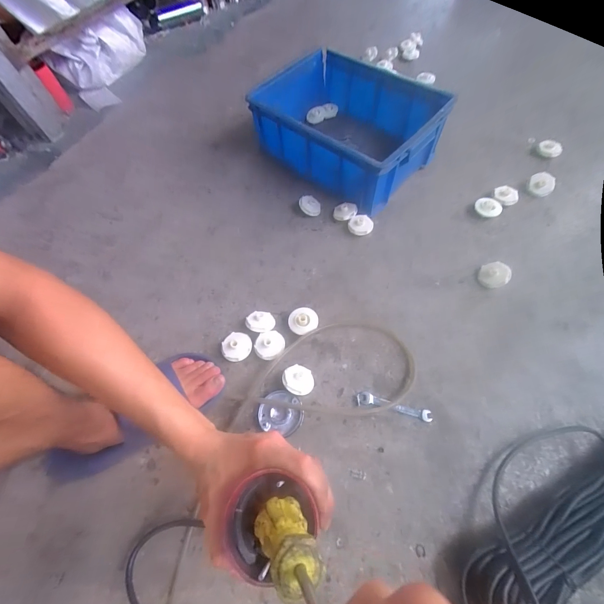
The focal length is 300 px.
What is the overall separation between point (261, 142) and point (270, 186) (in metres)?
0.14

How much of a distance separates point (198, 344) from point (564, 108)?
122.4 cm

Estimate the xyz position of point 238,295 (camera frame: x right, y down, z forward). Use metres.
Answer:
(-0.133, -0.013, 0.625)

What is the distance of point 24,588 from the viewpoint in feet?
1.37

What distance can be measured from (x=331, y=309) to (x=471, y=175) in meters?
0.53

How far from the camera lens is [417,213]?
727 millimetres

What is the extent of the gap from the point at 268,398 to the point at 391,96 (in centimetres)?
83.4

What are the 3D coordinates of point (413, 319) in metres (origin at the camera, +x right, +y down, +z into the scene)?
(0.218, 0.034, 0.583)

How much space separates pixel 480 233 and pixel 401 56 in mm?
843

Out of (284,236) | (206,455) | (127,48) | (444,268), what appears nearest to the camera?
(206,455)

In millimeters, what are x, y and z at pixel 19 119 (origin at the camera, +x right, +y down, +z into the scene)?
(-820, -531, 868)

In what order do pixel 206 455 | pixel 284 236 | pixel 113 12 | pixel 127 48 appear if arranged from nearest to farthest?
pixel 206 455, pixel 284 236, pixel 113 12, pixel 127 48

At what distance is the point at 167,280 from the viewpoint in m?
0.66

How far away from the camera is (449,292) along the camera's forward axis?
0.61 metres

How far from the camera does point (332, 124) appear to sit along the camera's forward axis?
94.3cm

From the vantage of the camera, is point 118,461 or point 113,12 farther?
point 113,12

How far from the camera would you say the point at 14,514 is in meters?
0.46

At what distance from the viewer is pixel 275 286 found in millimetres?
633

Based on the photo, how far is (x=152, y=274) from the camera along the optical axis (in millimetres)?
671

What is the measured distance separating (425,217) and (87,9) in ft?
3.84

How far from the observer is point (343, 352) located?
554mm

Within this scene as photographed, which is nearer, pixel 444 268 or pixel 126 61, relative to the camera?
pixel 444 268

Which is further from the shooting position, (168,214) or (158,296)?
(168,214)
